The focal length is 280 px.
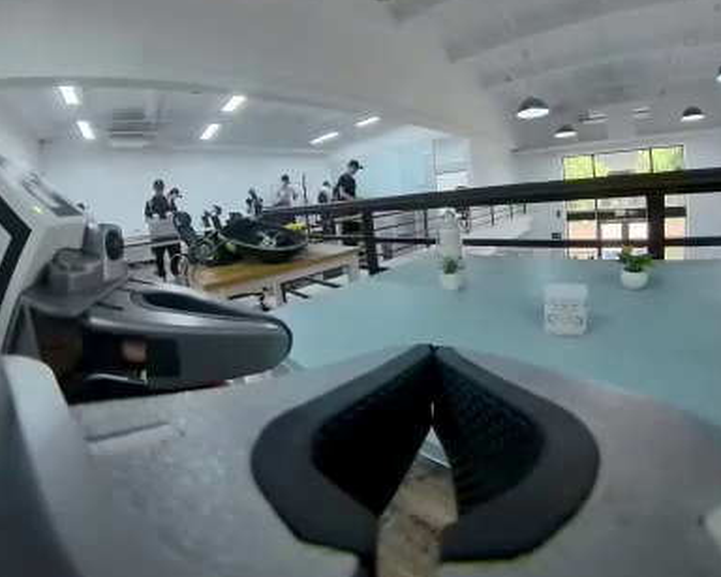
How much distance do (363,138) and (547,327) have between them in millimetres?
6274

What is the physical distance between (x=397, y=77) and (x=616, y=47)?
4033mm

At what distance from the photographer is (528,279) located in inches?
27.05

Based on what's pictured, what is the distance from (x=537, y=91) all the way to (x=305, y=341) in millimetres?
6772

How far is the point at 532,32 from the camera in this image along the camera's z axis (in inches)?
104.63

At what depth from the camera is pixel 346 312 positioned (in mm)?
708

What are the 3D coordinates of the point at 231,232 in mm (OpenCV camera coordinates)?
(-660, -258, 1443)

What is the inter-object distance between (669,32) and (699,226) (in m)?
3.936

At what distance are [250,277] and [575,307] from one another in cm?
119.4

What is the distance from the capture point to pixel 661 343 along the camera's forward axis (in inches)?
11.52

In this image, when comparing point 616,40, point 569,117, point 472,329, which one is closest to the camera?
point 472,329

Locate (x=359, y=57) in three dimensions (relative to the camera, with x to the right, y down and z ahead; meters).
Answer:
(-0.186, -3.114, 3.148)

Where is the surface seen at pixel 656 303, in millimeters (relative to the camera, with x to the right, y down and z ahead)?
(562, 72, 383)

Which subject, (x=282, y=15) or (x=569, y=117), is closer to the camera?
(x=282, y=15)

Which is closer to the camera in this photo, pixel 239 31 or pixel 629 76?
pixel 239 31

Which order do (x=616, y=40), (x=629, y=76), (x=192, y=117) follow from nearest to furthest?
(x=616, y=40) < (x=629, y=76) < (x=192, y=117)

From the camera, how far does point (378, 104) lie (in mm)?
3521

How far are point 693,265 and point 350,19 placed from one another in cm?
447.9

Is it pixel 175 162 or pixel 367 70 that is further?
pixel 175 162

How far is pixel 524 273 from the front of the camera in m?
0.734

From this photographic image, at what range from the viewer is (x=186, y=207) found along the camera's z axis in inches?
229.90

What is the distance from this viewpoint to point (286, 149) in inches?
243.11

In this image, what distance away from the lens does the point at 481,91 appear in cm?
450.1
